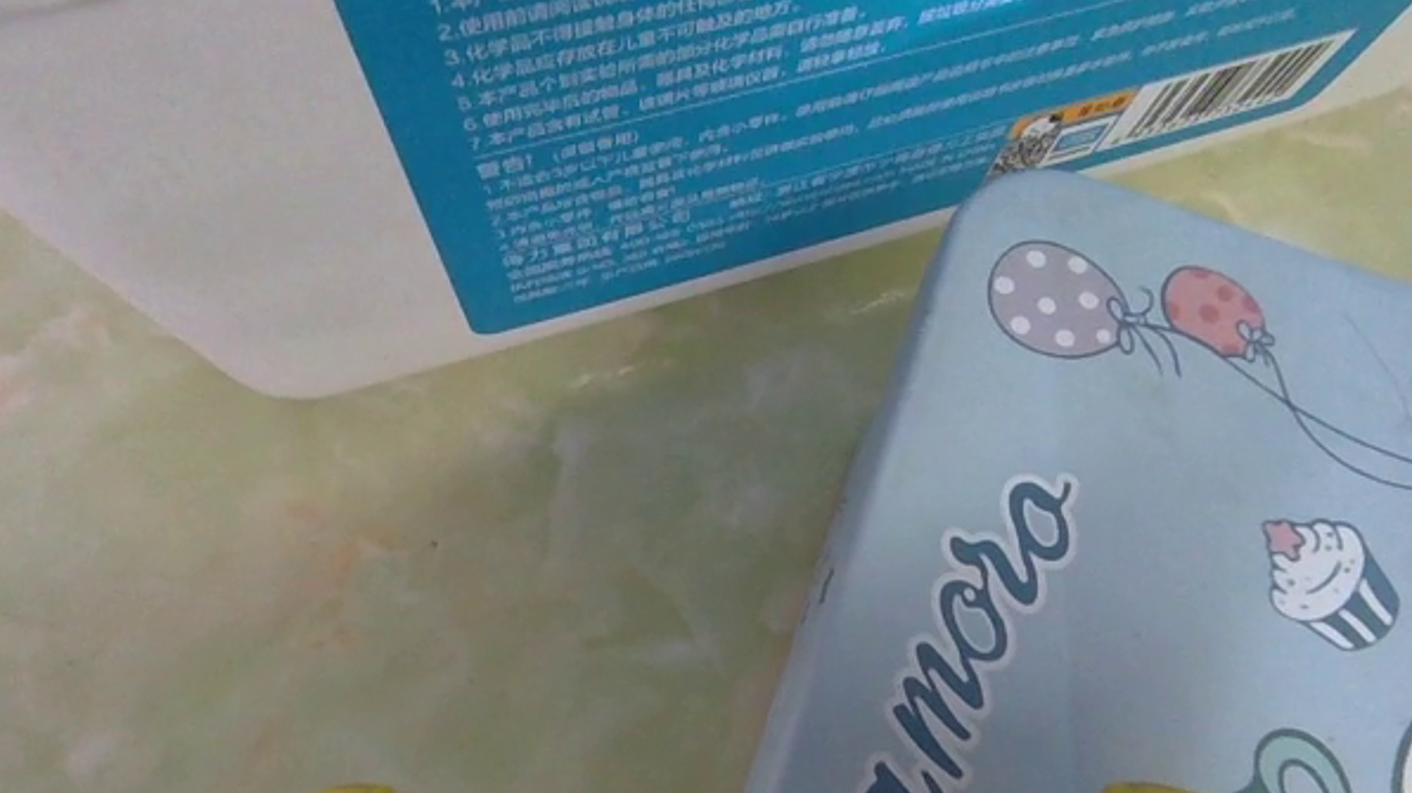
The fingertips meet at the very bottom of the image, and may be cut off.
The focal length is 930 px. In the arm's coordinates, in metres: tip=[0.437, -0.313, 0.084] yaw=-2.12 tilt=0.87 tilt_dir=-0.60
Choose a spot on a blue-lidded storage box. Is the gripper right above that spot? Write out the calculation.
Blue-lidded storage box: pixel (1114, 569)
Spot straight below the gripper: (745, 775)
Error right in the picture ≈ 0.040 m
Error up in the picture ≈ 0.022 m
Picture right, in the arm's axes = (cos(yaw), sin(yaw)) = (cos(-2.12), sin(-2.12)) = (-0.522, -0.853)
Picture up, in the arm's axes = (-sin(yaw), cos(yaw)) = (0.853, -0.522)
Move = error right · picture right + error up · picture up = 0.040 · (-0.522, -0.853) + 0.022 · (0.853, -0.522) = (-0.002, -0.046) m
Goal = tip + move = (0.437, -0.313) + (-0.002, -0.046) = (0.435, -0.359) m
Length of the move = √((-0.002)² + (-0.046)²) = 0.046 m
Lined up (within 0.02 m)? 0.046 ≥ 0.02, so no
